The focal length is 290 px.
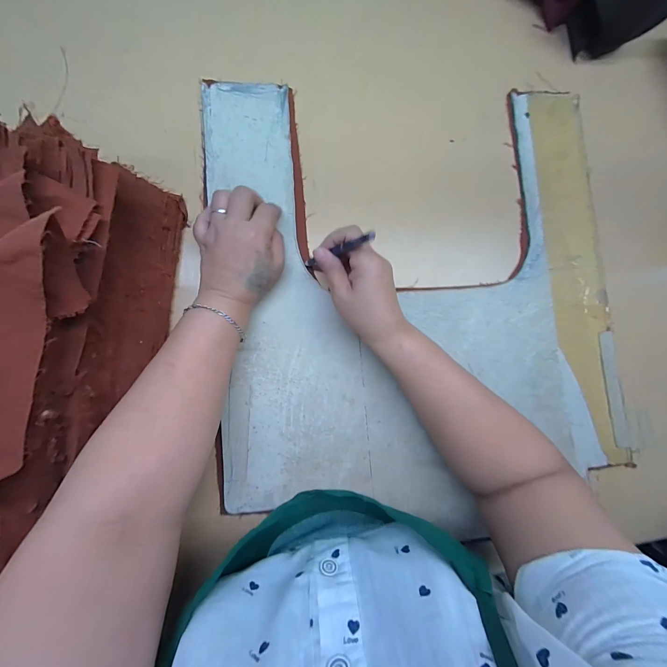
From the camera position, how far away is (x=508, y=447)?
0.245m

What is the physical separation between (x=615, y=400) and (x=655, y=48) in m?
0.483

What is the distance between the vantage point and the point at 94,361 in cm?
24.2

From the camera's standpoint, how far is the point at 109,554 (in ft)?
0.541

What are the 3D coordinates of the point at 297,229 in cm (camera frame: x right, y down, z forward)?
(-4.0, -11.6, 32.6)

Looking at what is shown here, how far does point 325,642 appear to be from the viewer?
16.9 cm

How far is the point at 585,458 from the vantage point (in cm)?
33.3

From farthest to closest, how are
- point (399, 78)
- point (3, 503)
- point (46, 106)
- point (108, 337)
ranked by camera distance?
point (399, 78) > point (46, 106) > point (108, 337) > point (3, 503)

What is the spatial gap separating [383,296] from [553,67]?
0.421 meters

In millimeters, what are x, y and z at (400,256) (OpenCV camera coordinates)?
(78, -91, 343)

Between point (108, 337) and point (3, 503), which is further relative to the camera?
point (108, 337)

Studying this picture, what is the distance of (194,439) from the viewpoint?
22.3cm

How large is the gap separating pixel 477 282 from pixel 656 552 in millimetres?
520

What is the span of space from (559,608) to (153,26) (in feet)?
2.223

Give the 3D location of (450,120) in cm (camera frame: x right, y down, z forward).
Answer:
(14.5, -26.3, 36.1)

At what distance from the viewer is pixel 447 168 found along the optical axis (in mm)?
353

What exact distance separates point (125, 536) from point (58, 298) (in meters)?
0.161

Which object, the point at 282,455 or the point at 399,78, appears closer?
the point at 282,455

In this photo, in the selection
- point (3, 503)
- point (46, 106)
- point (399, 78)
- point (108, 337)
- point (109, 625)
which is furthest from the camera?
point (399, 78)

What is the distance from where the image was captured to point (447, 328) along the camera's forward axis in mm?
336

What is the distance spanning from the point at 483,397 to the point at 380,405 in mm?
104

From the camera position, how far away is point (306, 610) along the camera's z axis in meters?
0.188
